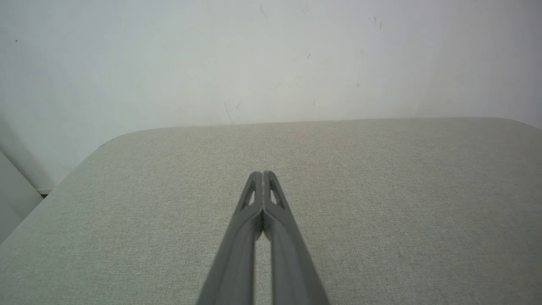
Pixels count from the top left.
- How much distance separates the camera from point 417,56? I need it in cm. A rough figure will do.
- 55 cm
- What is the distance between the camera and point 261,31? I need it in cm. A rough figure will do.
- 50 cm
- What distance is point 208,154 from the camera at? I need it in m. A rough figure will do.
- 0.37 m
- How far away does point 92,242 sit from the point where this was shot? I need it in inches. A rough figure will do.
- 10 in
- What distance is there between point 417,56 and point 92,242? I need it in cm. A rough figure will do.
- 78 cm
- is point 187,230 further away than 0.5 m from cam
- nope
